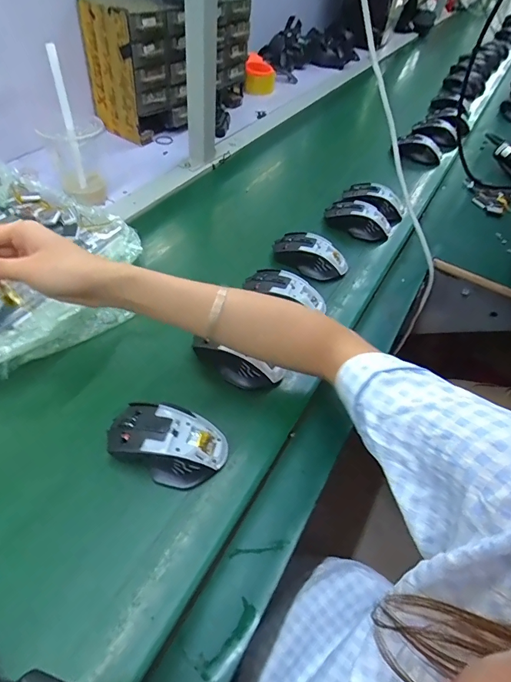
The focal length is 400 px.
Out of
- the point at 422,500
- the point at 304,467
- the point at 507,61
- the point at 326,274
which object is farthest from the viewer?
the point at 507,61

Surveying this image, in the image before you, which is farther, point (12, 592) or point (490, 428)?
point (12, 592)

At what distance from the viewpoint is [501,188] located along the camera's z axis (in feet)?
2.668

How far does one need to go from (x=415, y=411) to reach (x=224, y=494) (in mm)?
200

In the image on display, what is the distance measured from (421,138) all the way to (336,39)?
77.0 cm

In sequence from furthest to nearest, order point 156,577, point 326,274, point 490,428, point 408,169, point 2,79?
point 408,169
point 2,79
point 326,274
point 156,577
point 490,428

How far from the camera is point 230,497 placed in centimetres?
38.7

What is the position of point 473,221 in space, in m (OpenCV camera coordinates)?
(0.421, -0.230, 0.777)

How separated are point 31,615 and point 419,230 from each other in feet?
2.755

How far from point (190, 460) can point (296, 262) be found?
35.4 cm

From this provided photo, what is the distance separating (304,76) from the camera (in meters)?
1.210

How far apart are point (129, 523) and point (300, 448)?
431 mm

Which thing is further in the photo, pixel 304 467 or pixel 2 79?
pixel 2 79

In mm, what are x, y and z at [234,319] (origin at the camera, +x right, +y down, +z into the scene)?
(-20, -20, 381)

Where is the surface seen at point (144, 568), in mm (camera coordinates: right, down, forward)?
(-95, 194, 344)

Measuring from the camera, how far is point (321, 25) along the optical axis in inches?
56.80

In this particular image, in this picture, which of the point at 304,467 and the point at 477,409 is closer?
the point at 477,409

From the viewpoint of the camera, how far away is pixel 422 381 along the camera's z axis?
1.038 feet

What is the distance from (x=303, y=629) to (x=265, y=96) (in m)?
1.183

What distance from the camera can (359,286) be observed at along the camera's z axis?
619mm

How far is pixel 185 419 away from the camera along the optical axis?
1.314 ft

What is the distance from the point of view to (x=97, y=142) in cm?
90.0

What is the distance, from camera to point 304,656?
427 mm
